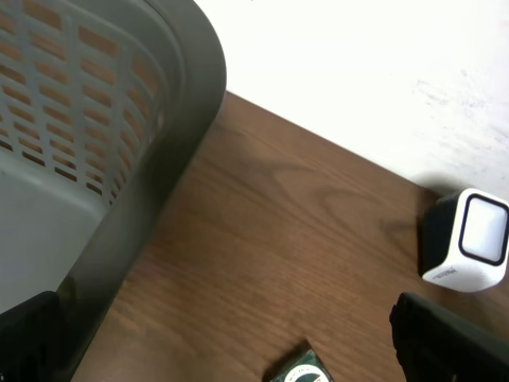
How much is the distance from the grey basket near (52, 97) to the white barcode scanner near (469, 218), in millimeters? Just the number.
494

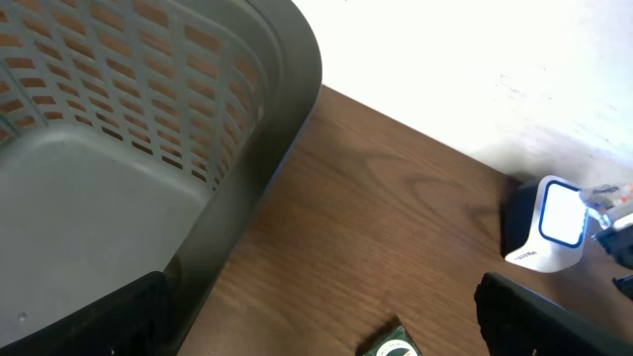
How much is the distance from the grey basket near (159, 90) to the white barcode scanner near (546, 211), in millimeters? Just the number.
492

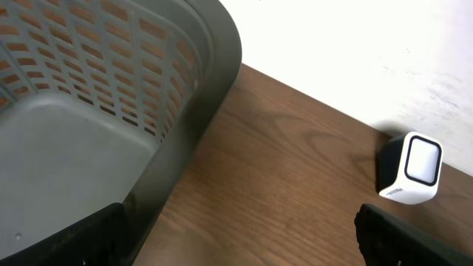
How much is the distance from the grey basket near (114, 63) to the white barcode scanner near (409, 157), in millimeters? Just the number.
499

